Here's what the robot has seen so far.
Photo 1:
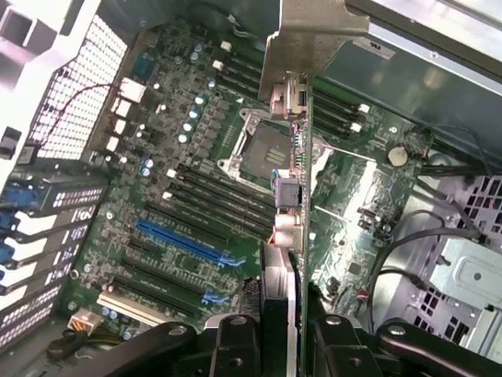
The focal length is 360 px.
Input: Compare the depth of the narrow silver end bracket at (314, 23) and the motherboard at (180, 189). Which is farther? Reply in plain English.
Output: Out of the narrow silver end bracket at (314, 23) and the motherboard at (180, 189), the one further from the camera is the motherboard.
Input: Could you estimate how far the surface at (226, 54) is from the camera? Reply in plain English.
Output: The camera sees the surface at (226, 54) at a depth of 35.4 cm.
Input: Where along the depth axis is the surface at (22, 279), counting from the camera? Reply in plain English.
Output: The range from the camera to the surface at (22, 279) is 28.4 cm.
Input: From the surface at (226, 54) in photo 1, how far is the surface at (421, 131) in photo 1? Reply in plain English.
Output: The direct distance between the surface at (226, 54) in photo 1 and the surface at (421, 131) in photo 1 works out to 21.2 cm.
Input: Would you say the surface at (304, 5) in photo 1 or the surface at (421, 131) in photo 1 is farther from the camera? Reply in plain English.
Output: Of the surface at (304, 5) in photo 1 and the surface at (421, 131) in photo 1, the more distant from the viewpoint is the surface at (421, 131) in photo 1.
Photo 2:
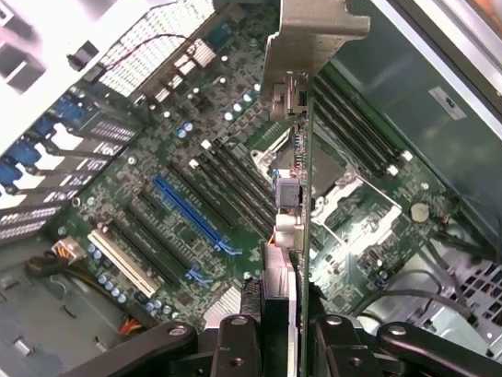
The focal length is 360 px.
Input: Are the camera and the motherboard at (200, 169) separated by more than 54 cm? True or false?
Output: false
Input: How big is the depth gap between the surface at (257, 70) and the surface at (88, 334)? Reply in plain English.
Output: The surface at (257, 70) sits deeper in the scene than the surface at (88, 334), by 5.2 cm.
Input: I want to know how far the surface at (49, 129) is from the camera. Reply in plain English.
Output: The surface at (49, 129) sits 25.8 cm from the camera.
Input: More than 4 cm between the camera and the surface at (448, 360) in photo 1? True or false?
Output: true
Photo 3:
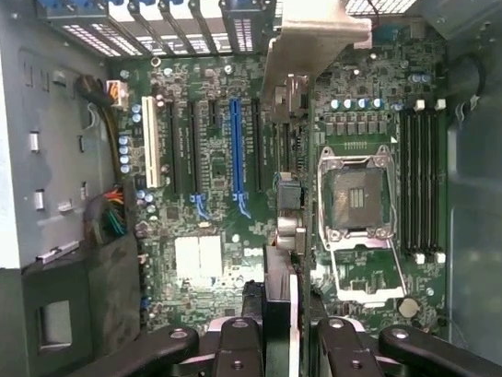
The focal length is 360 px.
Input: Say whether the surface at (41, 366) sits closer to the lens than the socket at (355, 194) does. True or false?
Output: true
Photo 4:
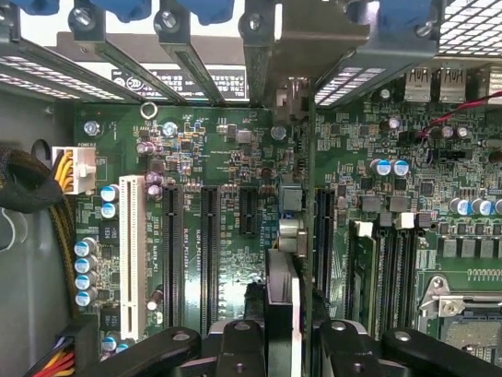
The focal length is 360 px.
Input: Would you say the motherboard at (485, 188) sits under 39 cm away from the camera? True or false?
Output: true
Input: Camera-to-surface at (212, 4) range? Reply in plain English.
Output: The surface at (212, 4) appears at a camera distance of 7.7 cm.
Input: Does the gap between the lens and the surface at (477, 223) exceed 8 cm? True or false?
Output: true
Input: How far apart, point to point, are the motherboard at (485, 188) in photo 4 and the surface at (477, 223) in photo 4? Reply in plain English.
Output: As the crow flies, the motherboard at (485, 188) in photo 4 to the surface at (477, 223) in photo 4 is 2.0 cm.
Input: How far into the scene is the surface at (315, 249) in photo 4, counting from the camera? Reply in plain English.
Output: The estimated depth of the surface at (315, 249) in photo 4 from the camera is 19.7 cm.
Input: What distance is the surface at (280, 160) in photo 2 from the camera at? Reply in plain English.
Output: The surface at (280, 160) in photo 2 appears at a camera distance of 36.5 cm.
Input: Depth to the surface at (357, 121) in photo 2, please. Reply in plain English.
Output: The surface at (357, 121) in photo 2 appears at a camera distance of 36.4 cm.
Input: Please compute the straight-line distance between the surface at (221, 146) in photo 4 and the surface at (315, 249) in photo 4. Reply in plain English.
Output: The surface at (221, 146) in photo 4 and the surface at (315, 249) in photo 4 are 7.6 cm apart.
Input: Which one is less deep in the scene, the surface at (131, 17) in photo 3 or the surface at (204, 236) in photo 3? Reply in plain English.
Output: When the surface at (131, 17) in photo 3 and the surface at (204, 236) in photo 3 are compared by distance to the camera, the closer is the surface at (131, 17) in photo 3.
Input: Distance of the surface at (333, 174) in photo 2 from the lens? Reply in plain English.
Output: Measured from the camera, the surface at (333, 174) in photo 2 is 36.5 cm away.
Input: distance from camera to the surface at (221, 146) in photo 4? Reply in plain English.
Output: The surface at (221, 146) in photo 4 is at a depth of 19.8 cm.
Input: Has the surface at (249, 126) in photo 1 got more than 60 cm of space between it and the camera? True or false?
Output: false
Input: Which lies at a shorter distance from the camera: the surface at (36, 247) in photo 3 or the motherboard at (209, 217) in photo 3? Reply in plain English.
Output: Between the motherboard at (209, 217) in photo 3 and the surface at (36, 247) in photo 3, the nearer to the camera turns out to be the surface at (36, 247) in photo 3.
